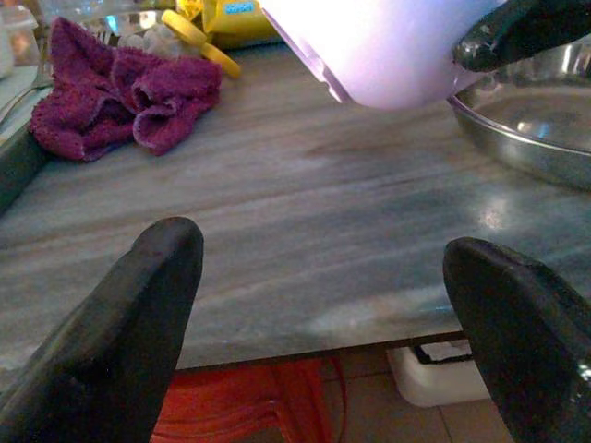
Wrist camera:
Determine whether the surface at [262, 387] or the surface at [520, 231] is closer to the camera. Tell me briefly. Should be the surface at [520, 231].
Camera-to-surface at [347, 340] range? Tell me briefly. Depth: 13.5cm.
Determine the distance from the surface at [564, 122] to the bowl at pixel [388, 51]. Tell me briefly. About 13.6cm.
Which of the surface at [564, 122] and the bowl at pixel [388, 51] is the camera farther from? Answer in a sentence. The surface at [564, 122] is deeper.
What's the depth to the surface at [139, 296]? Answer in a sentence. It's roughly 6.4cm from the lens.
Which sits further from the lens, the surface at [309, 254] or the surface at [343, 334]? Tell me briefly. The surface at [309, 254], by depth.
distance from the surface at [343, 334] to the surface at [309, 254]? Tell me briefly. 3.8cm or so.
